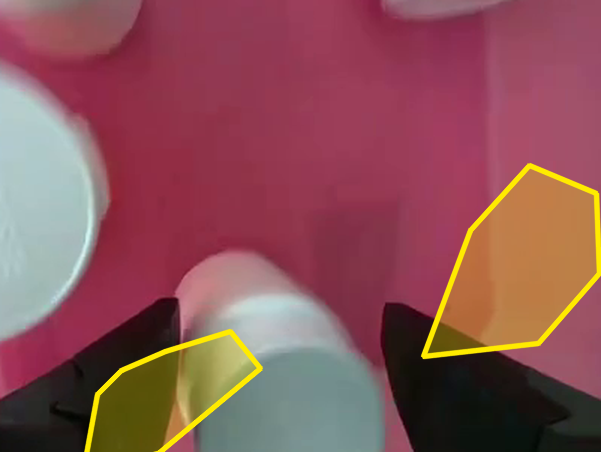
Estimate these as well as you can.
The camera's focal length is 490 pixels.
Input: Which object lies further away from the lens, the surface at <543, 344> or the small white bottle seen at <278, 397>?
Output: surface at <543, 344>
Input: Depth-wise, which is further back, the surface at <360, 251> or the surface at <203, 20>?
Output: surface at <360, 251>
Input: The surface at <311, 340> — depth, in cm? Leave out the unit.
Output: 8.9
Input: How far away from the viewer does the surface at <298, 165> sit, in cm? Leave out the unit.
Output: 15.7
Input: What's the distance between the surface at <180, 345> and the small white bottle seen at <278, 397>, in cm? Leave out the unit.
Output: 3.3
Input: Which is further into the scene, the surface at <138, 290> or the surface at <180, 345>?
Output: surface at <138, 290>
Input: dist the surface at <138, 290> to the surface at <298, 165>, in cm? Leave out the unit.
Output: 6.4
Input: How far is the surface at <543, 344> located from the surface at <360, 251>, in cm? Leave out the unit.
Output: 8.5
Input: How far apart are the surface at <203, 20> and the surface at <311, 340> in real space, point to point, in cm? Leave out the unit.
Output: 10.3
